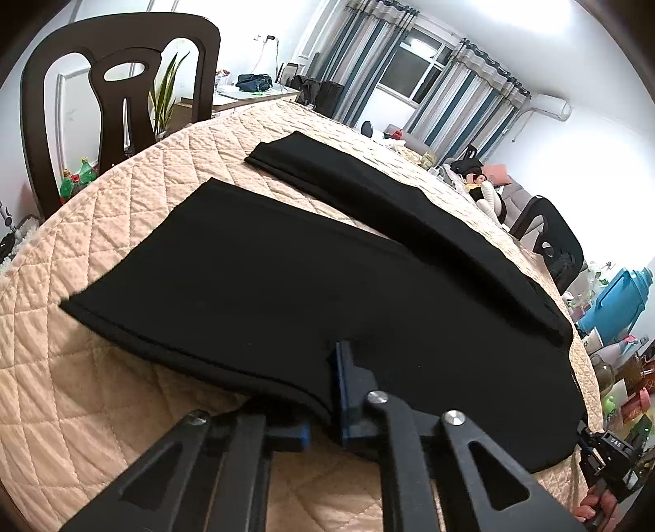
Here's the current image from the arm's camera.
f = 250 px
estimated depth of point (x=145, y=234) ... 12.7 cm
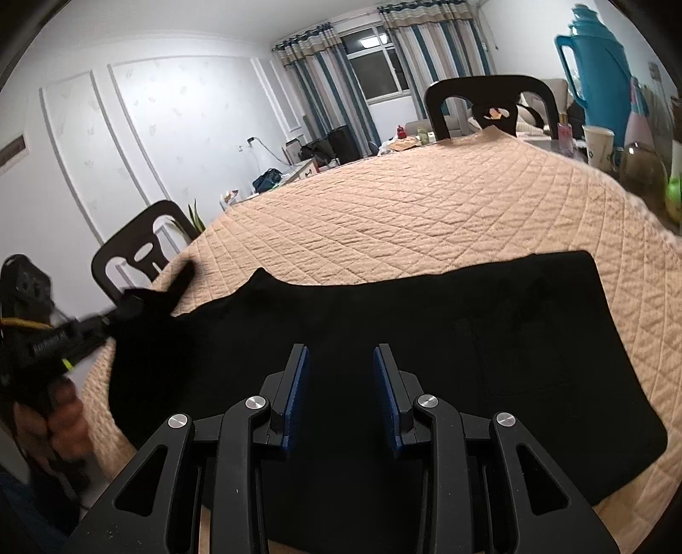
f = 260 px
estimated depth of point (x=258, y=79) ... 264.1 cm
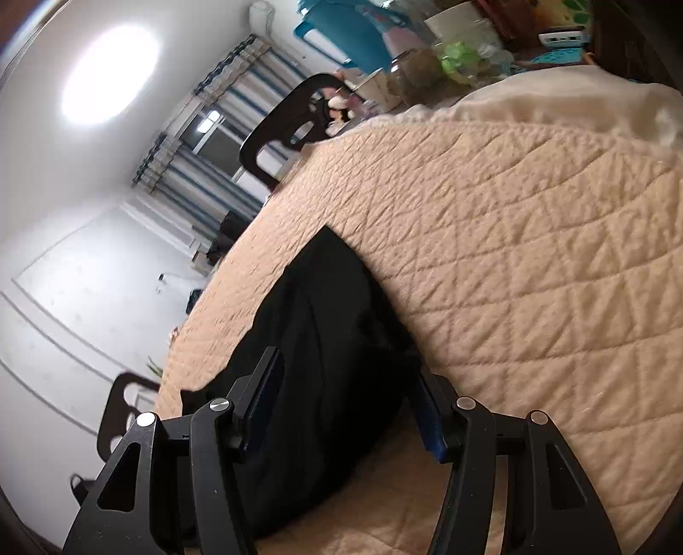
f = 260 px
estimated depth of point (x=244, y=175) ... 388.6 cm
